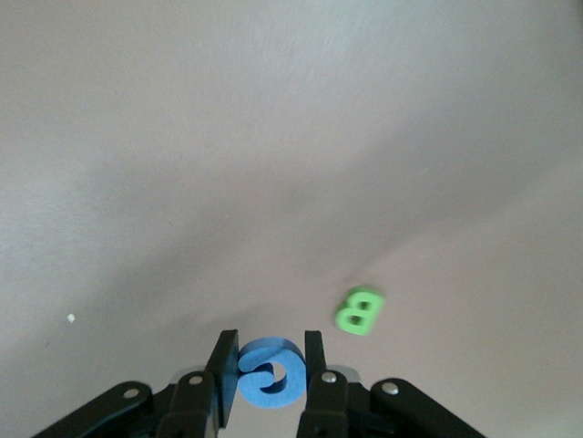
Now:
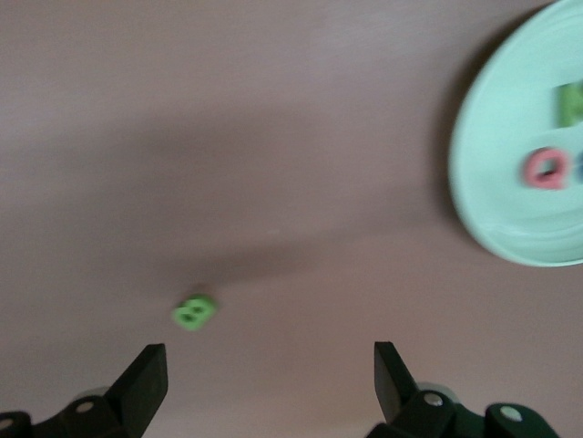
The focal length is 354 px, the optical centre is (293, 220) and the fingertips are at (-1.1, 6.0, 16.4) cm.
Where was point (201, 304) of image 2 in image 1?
[368, 297]
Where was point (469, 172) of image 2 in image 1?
out of view
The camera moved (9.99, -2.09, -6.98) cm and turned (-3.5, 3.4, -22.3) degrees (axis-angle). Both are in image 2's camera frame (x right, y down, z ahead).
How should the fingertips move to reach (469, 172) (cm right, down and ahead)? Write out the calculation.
Match in image 1: out of view, so can't triangulate
Depth by eye ≈ 26.5 cm
Right of the camera = (x - centre x) * depth / focal length = (469 - 293) * 26.5 / 354 = 13.2 cm
Down from the camera = (y - centre y) * depth / focal length = (172 - 220) * 26.5 / 354 = -3.6 cm
Offset = (right, down, depth) - fingertips = (13.2, -3.6, 26.5) - (-1.1, 6.0, 16.4) = (14.3, -9.6, 10.1) cm
Is that point where the fingertips would close? no
